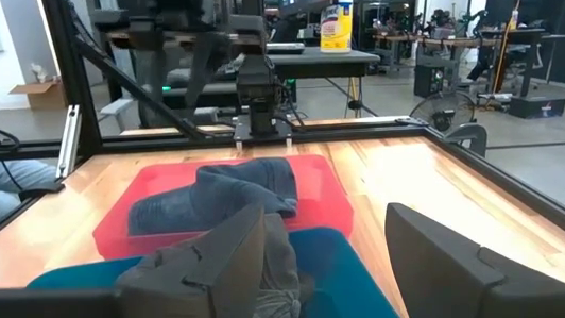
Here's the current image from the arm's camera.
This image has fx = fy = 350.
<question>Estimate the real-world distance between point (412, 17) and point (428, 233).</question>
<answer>550.5 cm</answer>
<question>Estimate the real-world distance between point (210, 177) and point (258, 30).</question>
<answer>18.6 cm</answer>
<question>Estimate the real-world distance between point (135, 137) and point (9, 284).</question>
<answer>44.3 cm</answer>
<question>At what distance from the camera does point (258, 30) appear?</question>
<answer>42.0 cm</answer>
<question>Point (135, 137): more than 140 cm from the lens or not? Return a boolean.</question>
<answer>False</answer>
